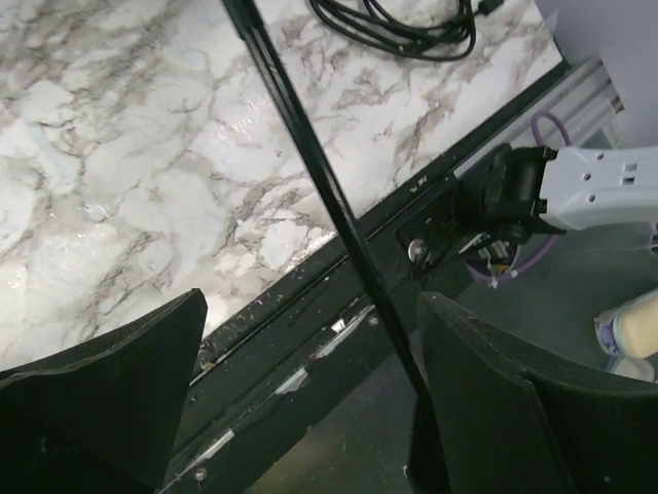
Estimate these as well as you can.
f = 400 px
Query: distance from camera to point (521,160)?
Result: 36.7 centimetres
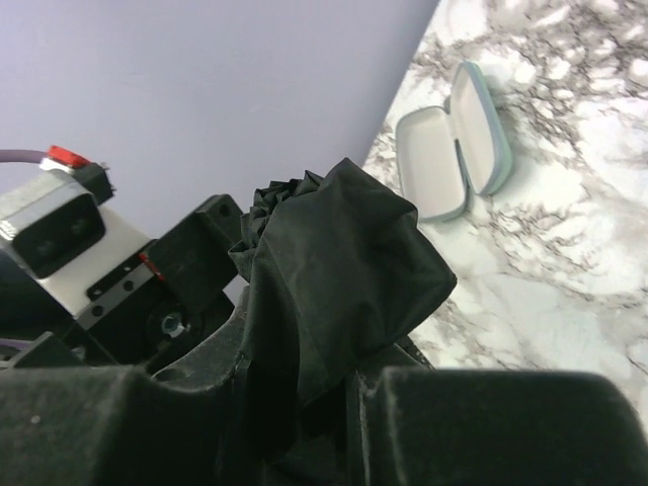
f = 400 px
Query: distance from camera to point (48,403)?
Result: 3.2 centimetres
